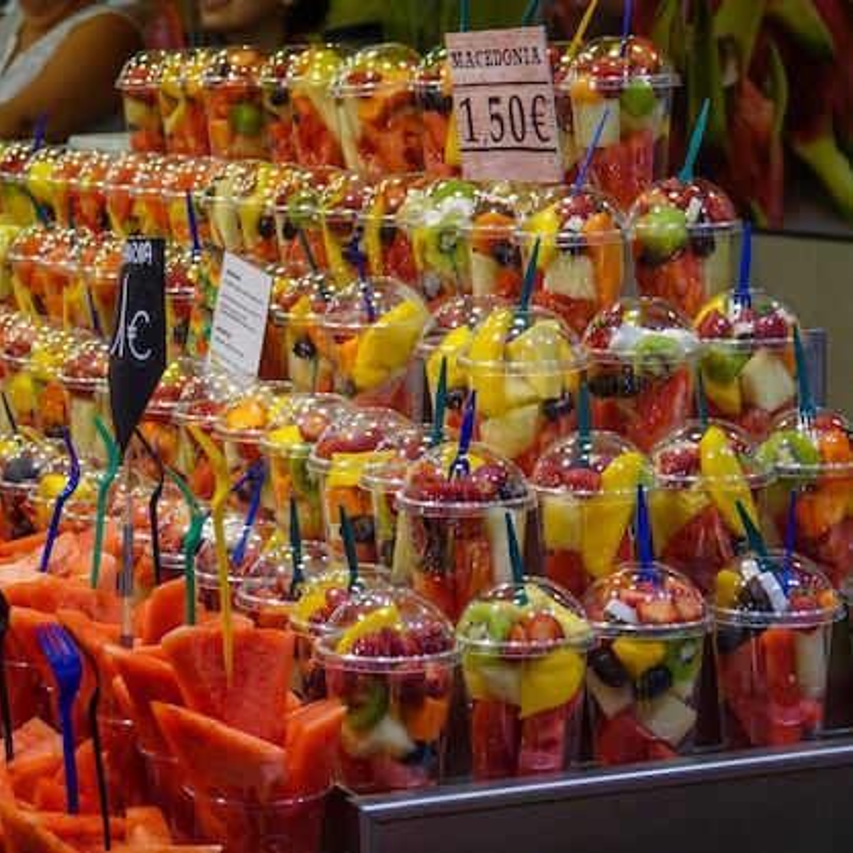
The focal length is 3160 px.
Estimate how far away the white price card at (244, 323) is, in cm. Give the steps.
Endpoints: (248, 262), (230, 374)
Real span: about 10.2 cm
Apparent span = sqrt((248 - 230)^2 + (374 - 262)^2) = 113 px
Distance = focal length * real span / apparent span = 3160 * 10.2 / 113 = 285.2 cm
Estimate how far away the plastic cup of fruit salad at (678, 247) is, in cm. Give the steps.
Endpoints: (693, 178), (693, 316)
Real span: about 11.2 cm
Apparent span = 316 - 178 = 138 px
Distance = focal length * real span / apparent span = 3160 * 11.2 / 138 = 256.5 cm
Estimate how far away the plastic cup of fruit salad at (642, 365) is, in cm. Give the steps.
Endpoints: (644, 297), (644, 451)
Real span: about 12.2 cm
Apparent span = 451 - 297 = 154 px
Distance = focal length * real span / apparent span = 3160 * 12.2 / 154 = 250.3 cm
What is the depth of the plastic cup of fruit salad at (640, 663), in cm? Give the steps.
Endpoints: (651, 563), (654, 760)
Real span: about 14.6 cm
Apparent span = sqrt((654 - 651)^2 + (760 - 563)^2) = 197 px
Distance = focal length * real span / apparent span = 3160 * 14.6 / 197 = 234.2 cm
